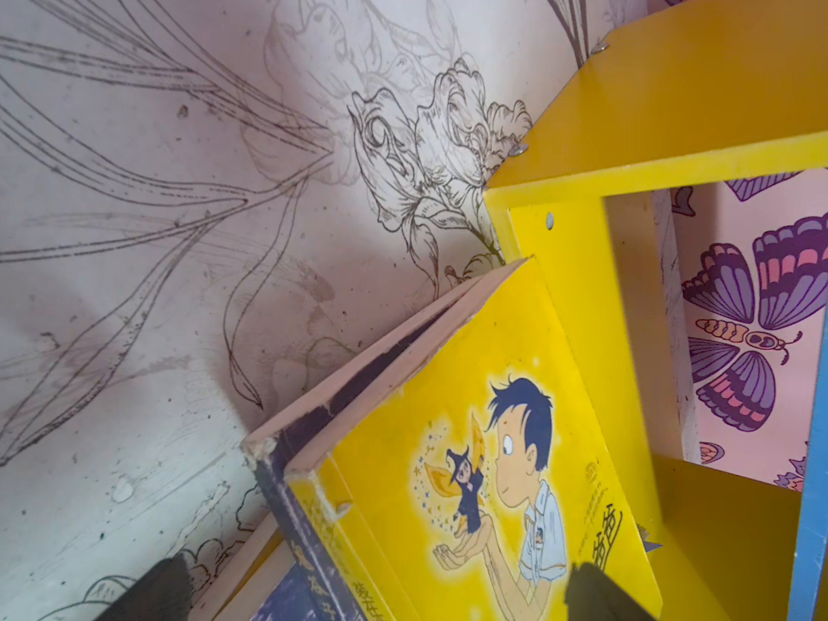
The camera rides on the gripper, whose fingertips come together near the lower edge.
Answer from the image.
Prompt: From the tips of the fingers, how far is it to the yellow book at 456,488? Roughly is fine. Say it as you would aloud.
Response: seven centimetres

